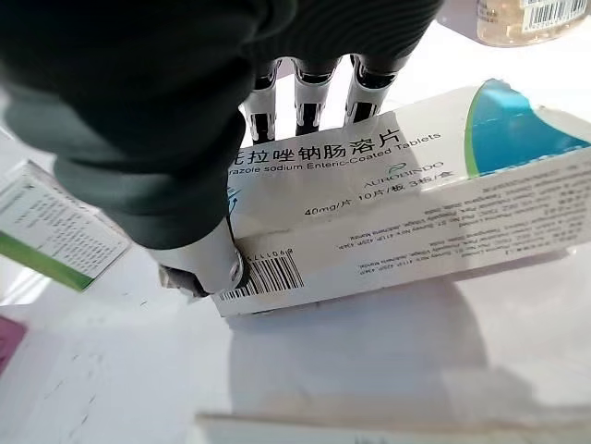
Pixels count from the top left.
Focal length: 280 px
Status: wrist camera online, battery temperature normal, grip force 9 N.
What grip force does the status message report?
9 N
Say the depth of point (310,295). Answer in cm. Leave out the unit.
9.4
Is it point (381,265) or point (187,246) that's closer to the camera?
point (187,246)
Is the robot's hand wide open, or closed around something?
The hand is closed around something.
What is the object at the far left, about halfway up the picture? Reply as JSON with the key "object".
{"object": "white and green box"}
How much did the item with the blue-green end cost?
The photo can't show what it cost, so I can't tell.
